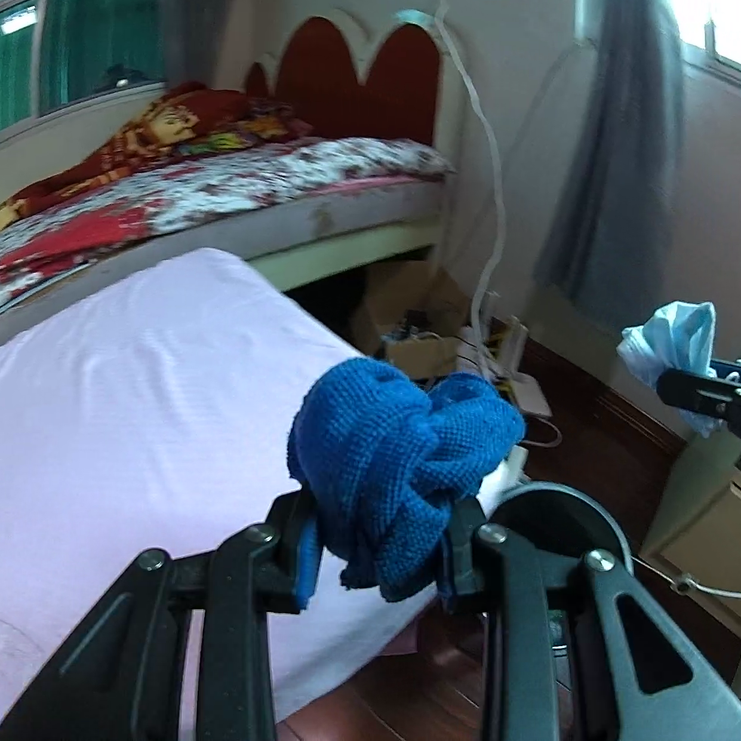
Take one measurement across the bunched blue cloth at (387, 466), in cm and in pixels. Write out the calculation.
Real size ≈ 4.6 cm
Edges: (298, 412), (451, 505)
Size in pixels = √((451 − 298)² + (505 − 412)²) = 179 px
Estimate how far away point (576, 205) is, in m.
0.604
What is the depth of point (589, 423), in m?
0.861
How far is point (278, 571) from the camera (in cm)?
7.0
